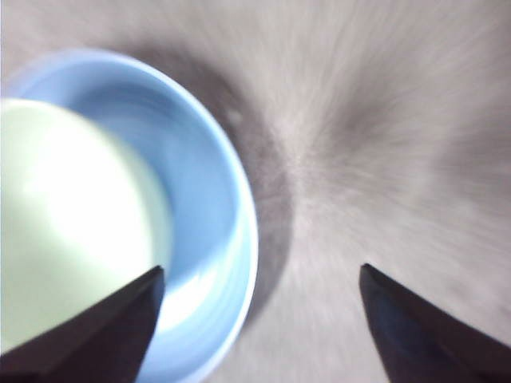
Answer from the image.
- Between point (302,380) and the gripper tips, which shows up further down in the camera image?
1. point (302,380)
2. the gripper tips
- 1. point (302,380)
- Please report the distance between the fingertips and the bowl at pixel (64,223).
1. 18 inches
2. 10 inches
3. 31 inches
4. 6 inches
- 4. 6 inches
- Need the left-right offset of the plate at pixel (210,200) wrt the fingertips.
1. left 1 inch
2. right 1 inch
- 1. left 1 inch
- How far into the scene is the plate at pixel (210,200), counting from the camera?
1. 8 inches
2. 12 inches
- 1. 8 inches
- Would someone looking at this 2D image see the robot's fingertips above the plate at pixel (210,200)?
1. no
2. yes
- 1. no
